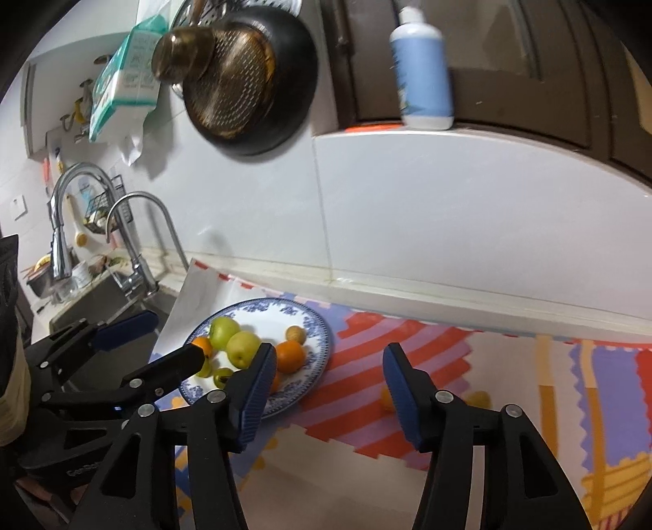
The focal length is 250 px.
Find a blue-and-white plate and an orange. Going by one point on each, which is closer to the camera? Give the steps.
Blue-and-white plate: at (268, 317), depth ≈ 38.3 cm
Orange: at (290, 356), depth ≈ 27.7 cm
Compare the depths: 27.7 < 38.3
Closer to the camera: orange
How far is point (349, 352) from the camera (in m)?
0.313
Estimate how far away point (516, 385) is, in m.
0.219
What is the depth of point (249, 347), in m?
0.282
